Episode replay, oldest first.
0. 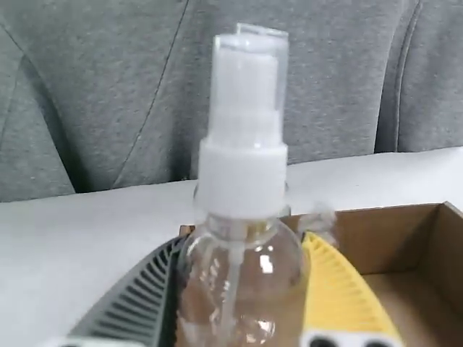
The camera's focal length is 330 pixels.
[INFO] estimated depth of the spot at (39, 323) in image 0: 20 cm.
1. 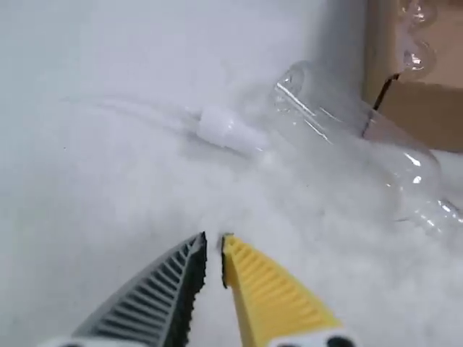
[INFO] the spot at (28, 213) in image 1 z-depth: 19 cm.
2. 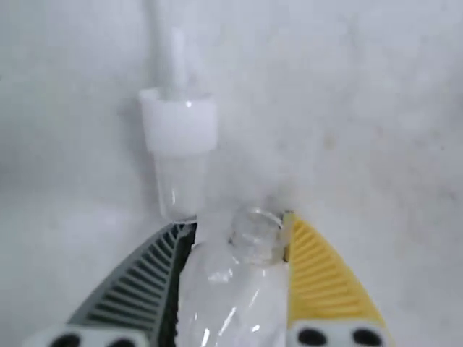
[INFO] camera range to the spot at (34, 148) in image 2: 12 cm.
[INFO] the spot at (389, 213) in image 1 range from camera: 18 cm.
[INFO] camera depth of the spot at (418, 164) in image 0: 35 cm.
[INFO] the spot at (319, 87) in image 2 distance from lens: 11 cm.
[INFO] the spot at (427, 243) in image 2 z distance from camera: 13 cm.
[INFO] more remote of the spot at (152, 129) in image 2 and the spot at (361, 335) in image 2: The spot at (152, 129) in image 2.
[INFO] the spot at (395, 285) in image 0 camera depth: 21 cm.
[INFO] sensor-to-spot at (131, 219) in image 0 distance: 29 cm.
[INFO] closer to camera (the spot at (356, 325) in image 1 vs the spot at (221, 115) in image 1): The spot at (356, 325) in image 1.
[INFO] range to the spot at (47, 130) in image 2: 12 cm.
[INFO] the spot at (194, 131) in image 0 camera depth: 33 cm.
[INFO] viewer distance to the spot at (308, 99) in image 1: 21 cm.
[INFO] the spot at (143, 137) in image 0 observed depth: 32 cm.
